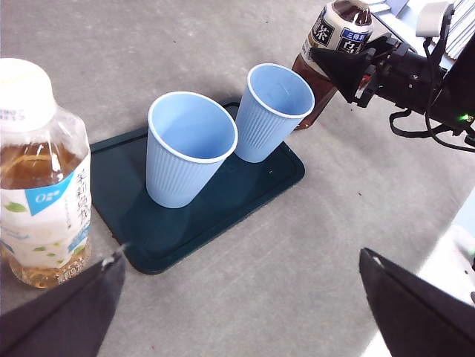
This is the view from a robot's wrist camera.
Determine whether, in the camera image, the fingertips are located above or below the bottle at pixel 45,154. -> below
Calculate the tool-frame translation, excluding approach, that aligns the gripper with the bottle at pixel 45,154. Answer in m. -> left: 0.098 m; up: 0.024 m
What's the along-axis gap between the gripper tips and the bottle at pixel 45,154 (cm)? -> 5.6 cm
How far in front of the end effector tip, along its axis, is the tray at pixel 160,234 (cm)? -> 20.7 cm
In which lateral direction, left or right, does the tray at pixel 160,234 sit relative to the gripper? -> left
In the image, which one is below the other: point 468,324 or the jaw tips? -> point 468,324
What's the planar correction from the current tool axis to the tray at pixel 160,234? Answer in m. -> left: 0.088 m; down: 0.108 m
